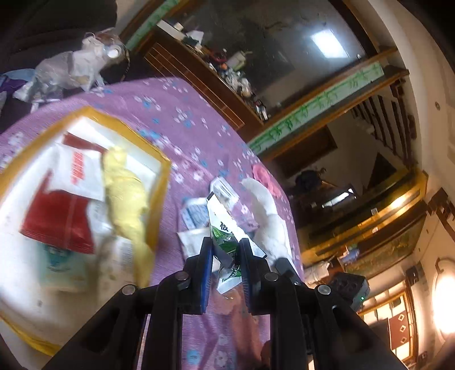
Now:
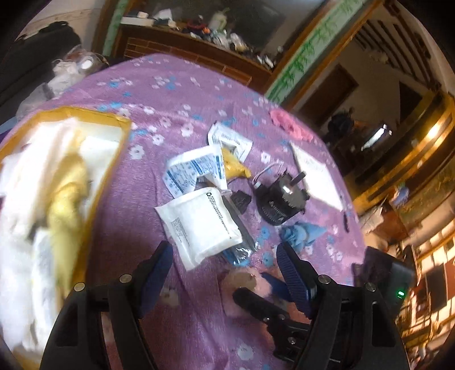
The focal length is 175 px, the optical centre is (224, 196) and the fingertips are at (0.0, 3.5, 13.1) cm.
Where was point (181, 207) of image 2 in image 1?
[194, 236]
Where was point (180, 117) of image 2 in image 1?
[194, 161]
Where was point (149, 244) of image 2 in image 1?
[171, 257]
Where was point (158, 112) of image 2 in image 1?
[182, 154]
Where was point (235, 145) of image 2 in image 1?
[229, 197]
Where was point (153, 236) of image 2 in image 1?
[174, 253]
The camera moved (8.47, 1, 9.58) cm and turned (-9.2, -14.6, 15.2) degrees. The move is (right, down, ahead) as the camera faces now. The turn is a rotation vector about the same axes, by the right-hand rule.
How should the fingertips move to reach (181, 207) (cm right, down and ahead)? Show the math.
Same point in image 1: (194, 236)
Lens distortion: small
With the camera's turn undone = (194, 236) rotated by (9.2, 14.6, -15.2) degrees = (246, 208)
Disparity in x = 246 - 181 = 65 px
Pixels from centre = 246 - 224 = 22 px
Depth = (focal length × move right - pixels from centre × move ahead) / disparity = (175 × 8.47 - 22 × 9.58) / 65 = (1482.25 - 210.76) / 65 = 1271.49 / 65 = 19.6 cm
Right of the camera ≈ -5.0 cm
Down from the camera ≈ 1.2 cm
From the fingertips = (right, down, depth) - fingertips = (-5.0, 1.2, 19.6) - (0.0, 3.5, 13.1) = (-5.0, -2.3, 6.5) cm
Would closing now pinch that exact spot? no
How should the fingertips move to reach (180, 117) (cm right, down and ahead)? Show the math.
Same point in image 1: (194, 161)
Lens distortion: too large to triangulate
Depth by eye ≈ 26.8 cm
Right of the camera ≈ -7.5 cm
Down from the camera ≈ -13.5 cm
From the fingertips = (right, down, depth) - fingertips = (-7.5, -13.5, 26.8) - (0.0, 3.5, 13.1) = (-7.5, -17.0, 13.7) cm
Would closing now pinch that exact spot? no
